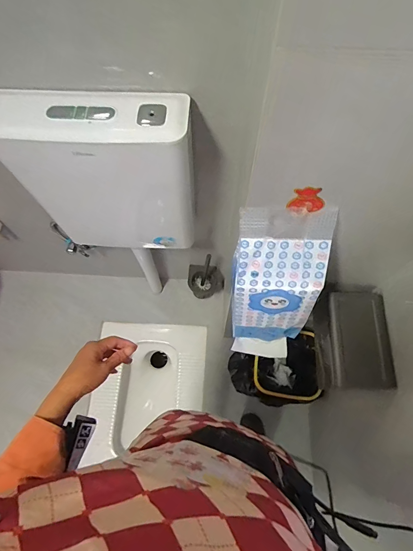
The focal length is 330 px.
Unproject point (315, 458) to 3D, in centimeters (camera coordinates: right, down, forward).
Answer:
(35.5, 59.5, 108.8)

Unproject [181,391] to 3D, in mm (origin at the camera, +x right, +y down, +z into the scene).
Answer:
(-106, 485, 1400)

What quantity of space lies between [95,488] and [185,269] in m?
1.260

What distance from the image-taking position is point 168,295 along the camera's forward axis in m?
1.569

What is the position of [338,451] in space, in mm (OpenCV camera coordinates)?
(375, 501, 950)

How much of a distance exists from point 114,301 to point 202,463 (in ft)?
4.167

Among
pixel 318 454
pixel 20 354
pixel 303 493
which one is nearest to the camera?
pixel 303 493

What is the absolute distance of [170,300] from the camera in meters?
1.581

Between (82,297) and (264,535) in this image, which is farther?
(82,297)

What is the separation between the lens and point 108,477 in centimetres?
26.5

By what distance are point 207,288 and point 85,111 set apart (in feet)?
2.936

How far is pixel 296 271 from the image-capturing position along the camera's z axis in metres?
0.585

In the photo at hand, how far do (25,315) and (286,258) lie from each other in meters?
1.366

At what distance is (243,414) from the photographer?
1367 millimetres

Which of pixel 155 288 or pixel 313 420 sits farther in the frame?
pixel 155 288

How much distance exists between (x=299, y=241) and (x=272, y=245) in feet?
0.141

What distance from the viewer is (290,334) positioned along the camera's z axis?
32.41 inches

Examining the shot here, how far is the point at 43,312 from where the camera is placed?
60.93 inches

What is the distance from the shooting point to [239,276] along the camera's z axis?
0.598 meters

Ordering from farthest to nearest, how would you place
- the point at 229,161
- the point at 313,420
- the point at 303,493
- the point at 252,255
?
the point at 313,420 → the point at 229,161 → the point at 252,255 → the point at 303,493

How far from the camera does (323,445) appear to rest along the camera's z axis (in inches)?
42.50

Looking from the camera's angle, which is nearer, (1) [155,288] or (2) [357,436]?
(2) [357,436]

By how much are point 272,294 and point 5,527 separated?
1.652 feet
